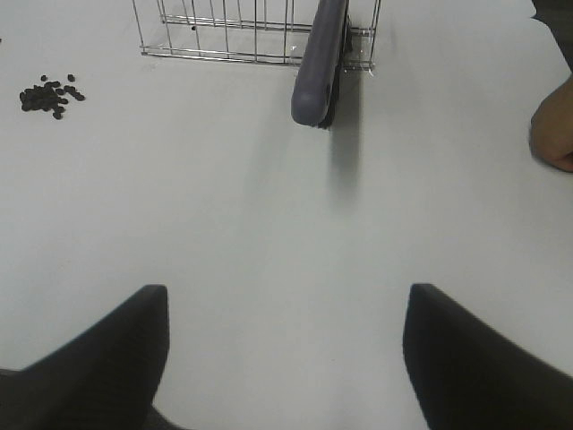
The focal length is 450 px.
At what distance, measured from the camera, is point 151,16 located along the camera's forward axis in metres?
0.628

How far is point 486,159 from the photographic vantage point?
46.5 centimetres

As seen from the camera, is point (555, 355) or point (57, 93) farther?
point (57, 93)

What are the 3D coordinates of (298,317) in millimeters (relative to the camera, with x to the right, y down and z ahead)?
(9, 93, 354)

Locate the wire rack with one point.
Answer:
[242, 31]

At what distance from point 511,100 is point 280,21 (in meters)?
0.319

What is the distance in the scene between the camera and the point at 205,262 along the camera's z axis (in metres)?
0.384

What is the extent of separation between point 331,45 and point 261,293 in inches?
8.28

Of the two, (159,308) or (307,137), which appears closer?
(159,308)

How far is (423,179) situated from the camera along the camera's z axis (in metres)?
0.447

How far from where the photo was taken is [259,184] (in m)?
0.439

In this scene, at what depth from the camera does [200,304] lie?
360 mm

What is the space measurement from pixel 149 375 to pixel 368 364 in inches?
10.21

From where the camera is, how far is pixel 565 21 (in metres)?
0.641

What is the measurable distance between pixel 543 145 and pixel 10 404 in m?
0.494

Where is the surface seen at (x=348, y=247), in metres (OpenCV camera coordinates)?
(0.055, 0.043, 0.396)

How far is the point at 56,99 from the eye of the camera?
51.0cm

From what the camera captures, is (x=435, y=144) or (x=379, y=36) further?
(x=379, y=36)
